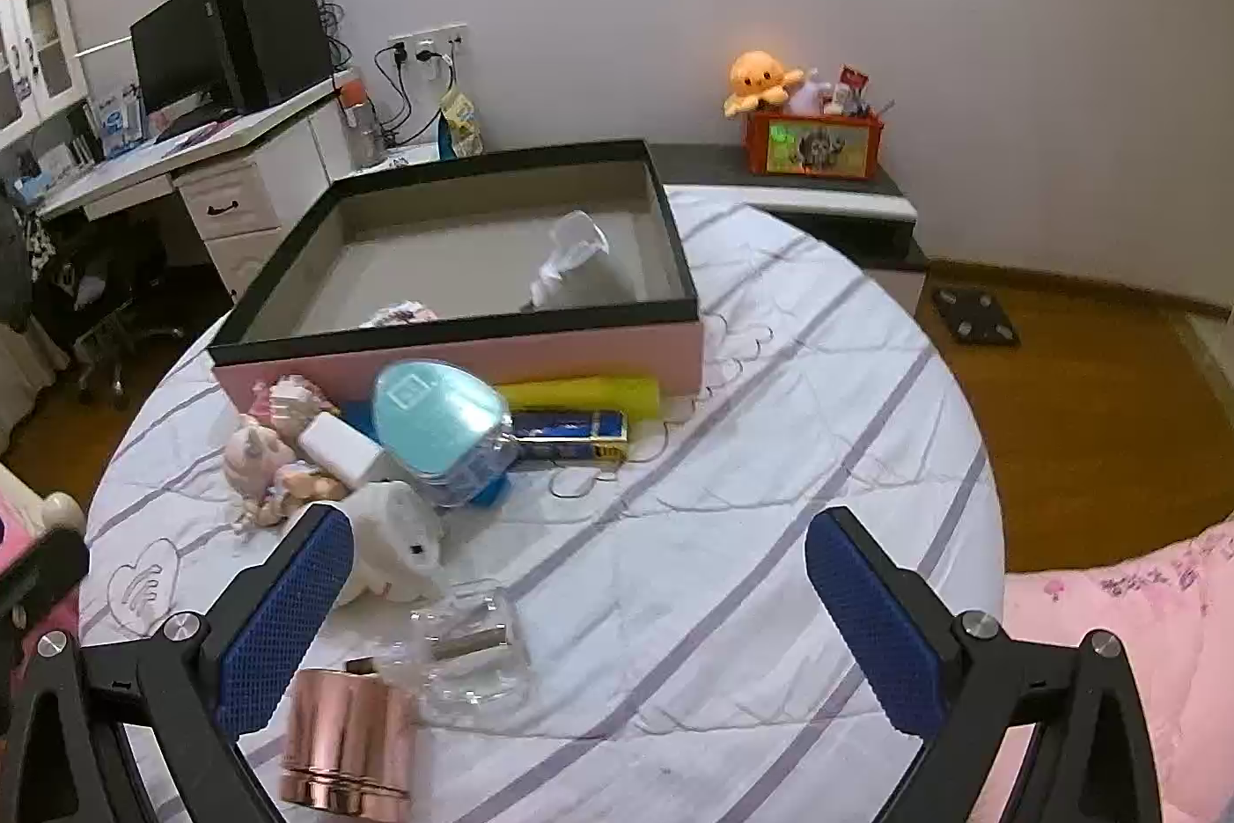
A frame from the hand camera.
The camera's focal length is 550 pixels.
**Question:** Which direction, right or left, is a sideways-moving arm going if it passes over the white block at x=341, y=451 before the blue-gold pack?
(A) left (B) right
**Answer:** B

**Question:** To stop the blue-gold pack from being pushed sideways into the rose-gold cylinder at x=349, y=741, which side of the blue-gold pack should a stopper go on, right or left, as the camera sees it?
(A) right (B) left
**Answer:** B

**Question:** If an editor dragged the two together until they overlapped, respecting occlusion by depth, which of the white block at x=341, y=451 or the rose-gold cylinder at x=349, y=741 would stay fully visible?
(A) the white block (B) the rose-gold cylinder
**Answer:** B

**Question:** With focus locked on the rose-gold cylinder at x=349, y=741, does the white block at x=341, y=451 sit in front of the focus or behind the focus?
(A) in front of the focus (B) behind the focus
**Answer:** B

